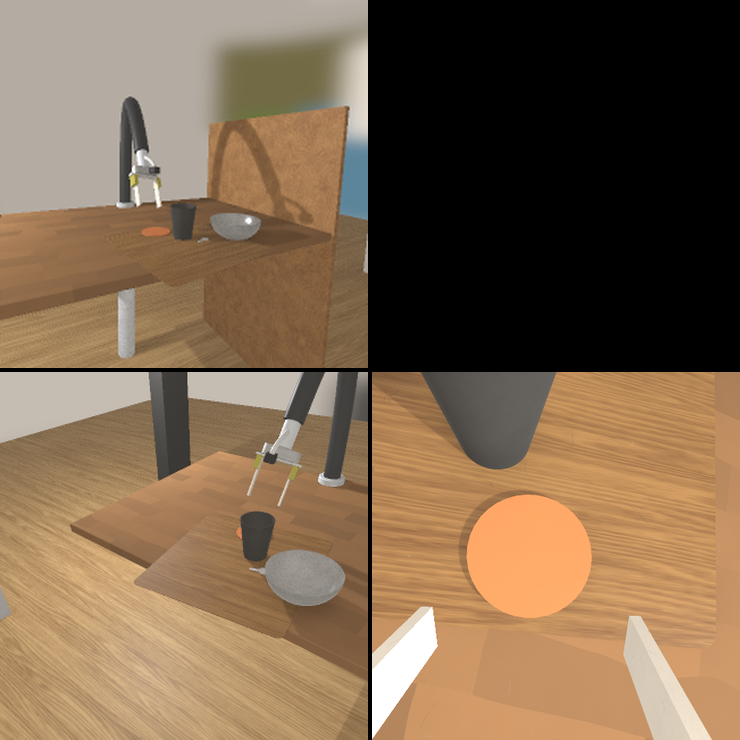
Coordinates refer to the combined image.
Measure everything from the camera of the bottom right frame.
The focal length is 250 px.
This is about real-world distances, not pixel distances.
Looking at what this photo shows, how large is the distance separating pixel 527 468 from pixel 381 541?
13.0 cm

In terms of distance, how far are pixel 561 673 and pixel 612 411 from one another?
24.6 centimetres

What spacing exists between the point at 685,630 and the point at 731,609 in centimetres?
5.5

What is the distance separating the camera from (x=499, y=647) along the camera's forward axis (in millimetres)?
192

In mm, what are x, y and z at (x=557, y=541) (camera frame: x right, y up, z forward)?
(1, 12, 209)

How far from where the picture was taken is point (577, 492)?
0.224 meters

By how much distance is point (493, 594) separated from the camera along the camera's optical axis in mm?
192

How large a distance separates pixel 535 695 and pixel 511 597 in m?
0.078

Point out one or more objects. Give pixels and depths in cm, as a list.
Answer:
- cup [491,411]: 13.4 cm
- coaster [529,556]: 20.2 cm

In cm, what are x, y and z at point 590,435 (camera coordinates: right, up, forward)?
(3.3, 11.5, 23.6)

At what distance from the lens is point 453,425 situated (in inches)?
6.36

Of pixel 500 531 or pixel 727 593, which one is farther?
pixel 727 593

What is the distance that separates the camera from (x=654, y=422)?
0.253 metres

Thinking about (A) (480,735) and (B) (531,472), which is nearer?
(A) (480,735)

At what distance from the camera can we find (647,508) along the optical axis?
0.235 metres

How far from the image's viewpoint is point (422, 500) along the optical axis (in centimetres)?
19.8

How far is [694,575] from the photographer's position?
23.3cm
